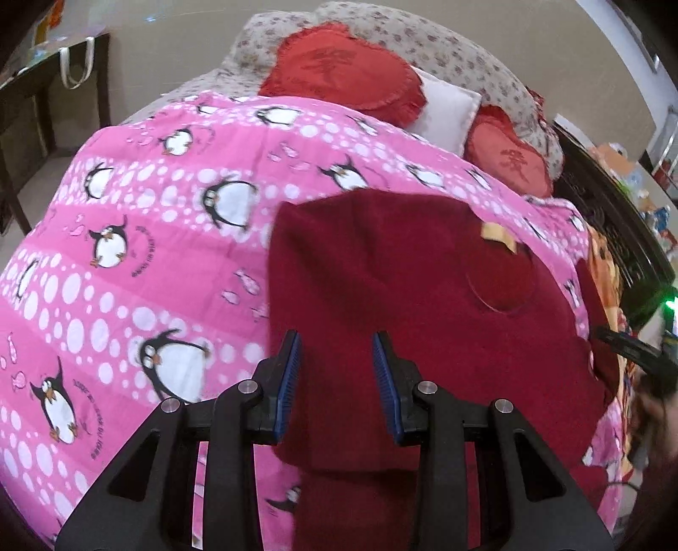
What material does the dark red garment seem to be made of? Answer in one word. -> Fabric
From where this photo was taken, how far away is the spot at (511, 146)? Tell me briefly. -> Maybe 64.9 cm.
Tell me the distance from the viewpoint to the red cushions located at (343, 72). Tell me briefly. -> It's about 47.9 cm away.
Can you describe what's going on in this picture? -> A black two-fingered gripper is held over a dark red long-sleeved top spread out on a pink penguin-print cover, with red and white cushions behind it.
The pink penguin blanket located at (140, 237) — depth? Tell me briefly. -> 16.9 cm from the camera.
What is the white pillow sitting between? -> Two red cushions
